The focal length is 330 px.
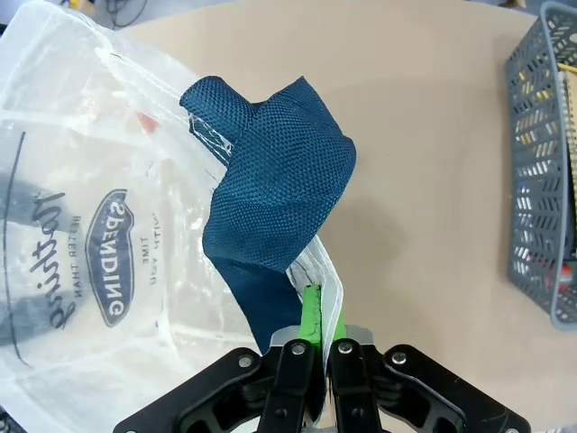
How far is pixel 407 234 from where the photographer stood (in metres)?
0.34

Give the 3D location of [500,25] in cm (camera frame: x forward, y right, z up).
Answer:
(29.7, 26.1, 24.8)

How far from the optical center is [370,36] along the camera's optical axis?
13.31 inches

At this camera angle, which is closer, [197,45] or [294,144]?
[294,144]

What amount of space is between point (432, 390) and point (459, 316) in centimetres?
29.9

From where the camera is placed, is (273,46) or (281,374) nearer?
(281,374)

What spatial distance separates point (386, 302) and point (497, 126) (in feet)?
0.78

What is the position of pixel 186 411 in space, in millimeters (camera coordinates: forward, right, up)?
(73, -28, -49)

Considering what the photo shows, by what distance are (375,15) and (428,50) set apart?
0.08 metres

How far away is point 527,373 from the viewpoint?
30.7 centimetres

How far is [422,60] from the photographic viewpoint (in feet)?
1.07

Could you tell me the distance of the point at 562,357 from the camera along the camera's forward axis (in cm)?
29.4

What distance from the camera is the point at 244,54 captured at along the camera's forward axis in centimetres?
37.4

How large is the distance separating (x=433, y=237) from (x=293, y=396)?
29.8 cm

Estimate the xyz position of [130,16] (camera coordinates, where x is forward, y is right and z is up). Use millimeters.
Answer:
(1493, -962, 1220)

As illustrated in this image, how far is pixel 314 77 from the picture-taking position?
13.91 inches

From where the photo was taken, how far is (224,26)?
14.85 inches

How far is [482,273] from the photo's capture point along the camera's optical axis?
32.1 centimetres

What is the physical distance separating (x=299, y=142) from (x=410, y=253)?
0.880 feet

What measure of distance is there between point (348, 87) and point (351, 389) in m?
0.34
